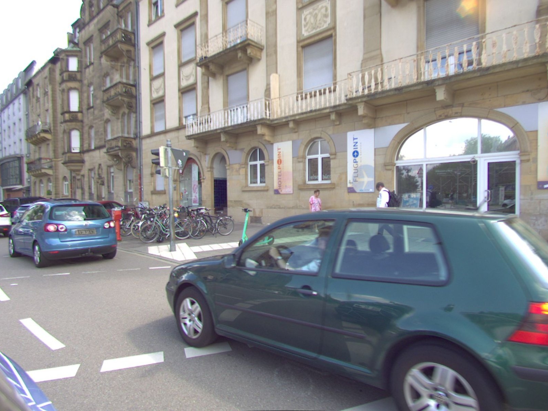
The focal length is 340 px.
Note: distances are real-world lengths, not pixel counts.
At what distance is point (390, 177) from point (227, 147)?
8.94 m

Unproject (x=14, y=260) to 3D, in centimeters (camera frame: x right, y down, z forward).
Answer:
(-704, 144, 957)

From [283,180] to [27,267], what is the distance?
9420 mm

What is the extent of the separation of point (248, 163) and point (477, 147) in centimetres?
1005

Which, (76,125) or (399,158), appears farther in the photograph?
(76,125)

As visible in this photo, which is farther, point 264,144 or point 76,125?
point 76,125

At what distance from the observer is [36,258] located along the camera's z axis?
8168 millimetres

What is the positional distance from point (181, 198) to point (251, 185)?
6476 mm

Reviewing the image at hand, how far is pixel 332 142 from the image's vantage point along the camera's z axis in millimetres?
13112

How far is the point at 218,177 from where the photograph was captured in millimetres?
19023

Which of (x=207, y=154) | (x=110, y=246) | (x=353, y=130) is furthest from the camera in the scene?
(x=207, y=154)

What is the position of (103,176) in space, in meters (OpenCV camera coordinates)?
(-14.06, -2.30, 28.84)

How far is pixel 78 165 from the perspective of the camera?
31887mm

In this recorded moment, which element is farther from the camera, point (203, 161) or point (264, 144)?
point (203, 161)

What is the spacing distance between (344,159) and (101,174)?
959 inches

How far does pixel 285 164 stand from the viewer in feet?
48.7

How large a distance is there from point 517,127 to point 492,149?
830 millimetres

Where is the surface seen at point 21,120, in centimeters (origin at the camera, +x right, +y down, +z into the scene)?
(-3495, -1149, 4875)

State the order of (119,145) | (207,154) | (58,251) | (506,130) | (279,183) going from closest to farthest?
(58,251) → (506,130) → (279,183) → (207,154) → (119,145)

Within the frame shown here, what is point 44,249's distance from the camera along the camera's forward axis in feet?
25.4

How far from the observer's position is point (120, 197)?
26685 mm

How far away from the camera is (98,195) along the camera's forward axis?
3009cm

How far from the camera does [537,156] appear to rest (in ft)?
28.6
